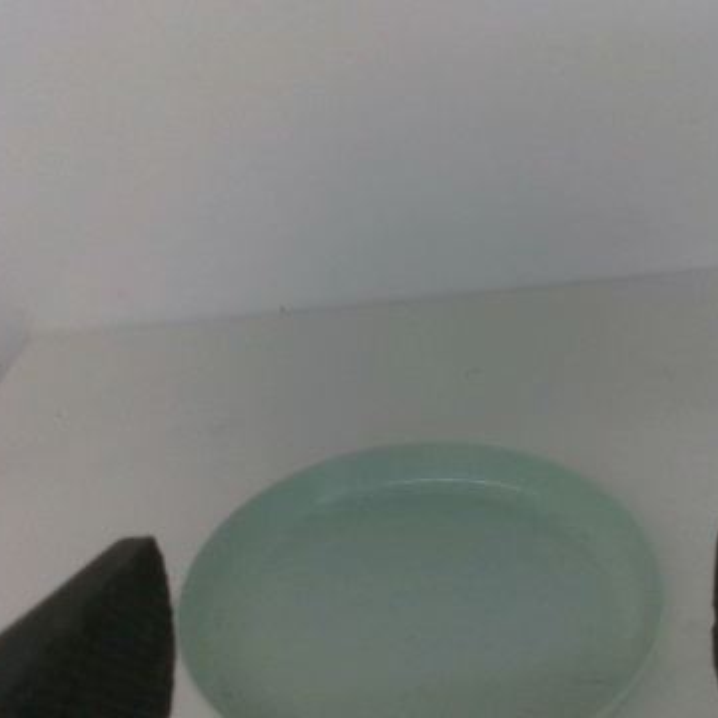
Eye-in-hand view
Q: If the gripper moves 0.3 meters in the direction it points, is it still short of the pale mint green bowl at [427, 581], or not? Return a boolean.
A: false
